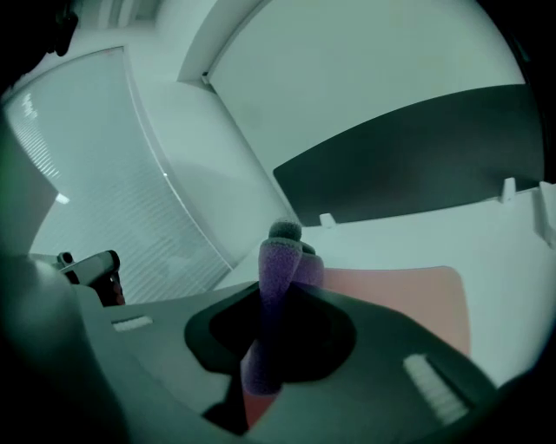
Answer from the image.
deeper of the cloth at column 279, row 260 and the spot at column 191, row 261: The spot at column 191, row 261.
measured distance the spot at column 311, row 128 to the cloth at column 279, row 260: 0.508 m.
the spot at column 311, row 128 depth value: 0.416 m.
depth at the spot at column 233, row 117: 0.561 m.
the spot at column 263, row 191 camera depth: 0.678 m.
